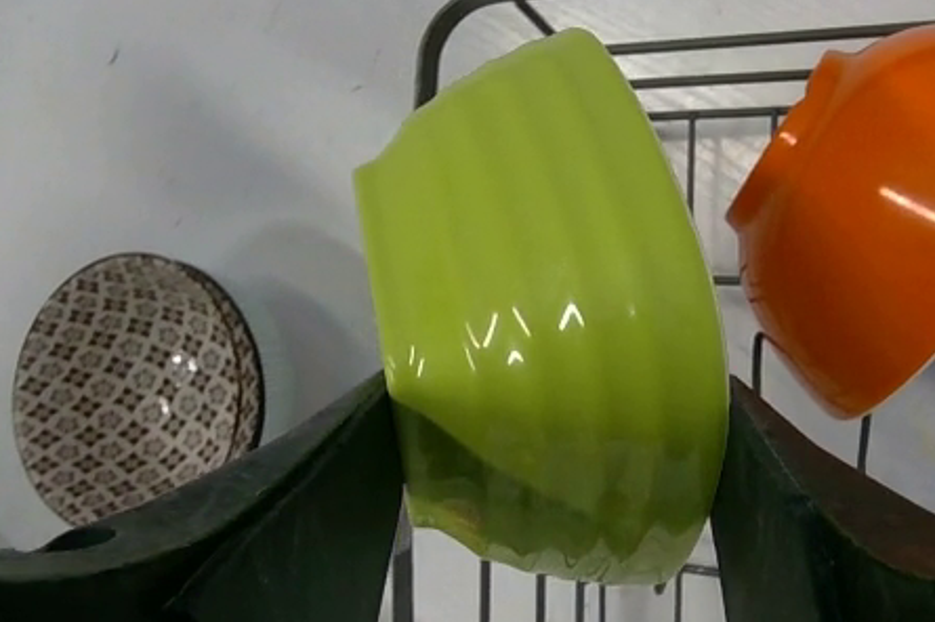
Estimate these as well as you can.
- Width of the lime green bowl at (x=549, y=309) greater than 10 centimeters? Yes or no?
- No.
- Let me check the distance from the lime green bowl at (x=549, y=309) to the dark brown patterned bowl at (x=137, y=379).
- 33.9 centimeters.
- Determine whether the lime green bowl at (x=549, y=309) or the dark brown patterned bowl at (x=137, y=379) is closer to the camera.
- The lime green bowl.
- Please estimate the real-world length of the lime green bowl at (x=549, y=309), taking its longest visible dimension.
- 9.3 centimeters.
